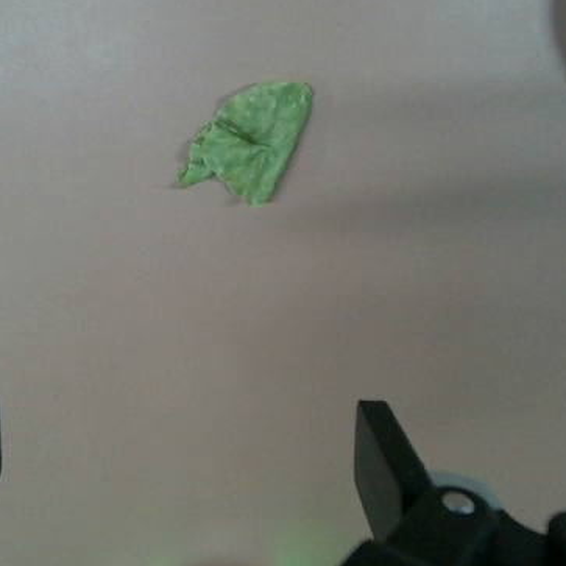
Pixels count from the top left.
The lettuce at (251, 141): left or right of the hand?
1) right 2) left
1) right
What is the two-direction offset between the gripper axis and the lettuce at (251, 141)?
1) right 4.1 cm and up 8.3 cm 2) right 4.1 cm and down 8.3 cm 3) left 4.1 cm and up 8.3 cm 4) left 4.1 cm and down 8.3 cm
1) right 4.1 cm and up 8.3 cm
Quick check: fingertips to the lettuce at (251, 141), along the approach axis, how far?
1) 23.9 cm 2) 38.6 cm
2) 38.6 cm
